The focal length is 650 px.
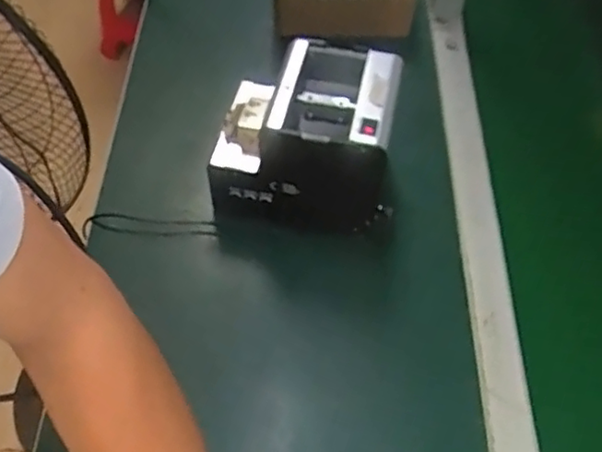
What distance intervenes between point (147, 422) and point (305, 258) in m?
0.340

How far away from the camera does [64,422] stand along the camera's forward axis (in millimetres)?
359

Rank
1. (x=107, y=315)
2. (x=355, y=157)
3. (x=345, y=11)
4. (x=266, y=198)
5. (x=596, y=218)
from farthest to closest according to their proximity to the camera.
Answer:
(x=596, y=218)
(x=345, y=11)
(x=266, y=198)
(x=355, y=157)
(x=107, y=315)

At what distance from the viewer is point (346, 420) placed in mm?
590

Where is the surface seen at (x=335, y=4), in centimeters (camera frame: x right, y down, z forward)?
(4.0, -26.4, 77.5)

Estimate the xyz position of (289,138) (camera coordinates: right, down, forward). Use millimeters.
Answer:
(-10, -79, 585)

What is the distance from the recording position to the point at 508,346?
60.0 cm

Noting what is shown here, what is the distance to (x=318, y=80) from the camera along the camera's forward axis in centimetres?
66.6

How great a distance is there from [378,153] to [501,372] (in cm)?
22.7

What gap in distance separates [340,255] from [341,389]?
0.132 metres

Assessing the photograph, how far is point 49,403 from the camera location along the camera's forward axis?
1.175 feet

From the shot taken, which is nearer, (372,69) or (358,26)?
(372,69)

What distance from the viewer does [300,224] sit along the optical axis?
66.0 centimetres

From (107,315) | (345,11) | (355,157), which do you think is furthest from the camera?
(345,11)

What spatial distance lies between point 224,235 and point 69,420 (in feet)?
1.201

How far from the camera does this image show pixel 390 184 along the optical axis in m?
0.612

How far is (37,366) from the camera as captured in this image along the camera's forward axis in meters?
0.351

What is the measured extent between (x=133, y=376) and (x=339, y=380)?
295 mm

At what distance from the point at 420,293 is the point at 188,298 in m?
0.230

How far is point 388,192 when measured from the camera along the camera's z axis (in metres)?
0.618

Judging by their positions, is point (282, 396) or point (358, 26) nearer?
point (282, 396)

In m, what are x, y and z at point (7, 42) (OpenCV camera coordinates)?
(-0.224, -0.140, 0.486)

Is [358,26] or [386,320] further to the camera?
[358,26]
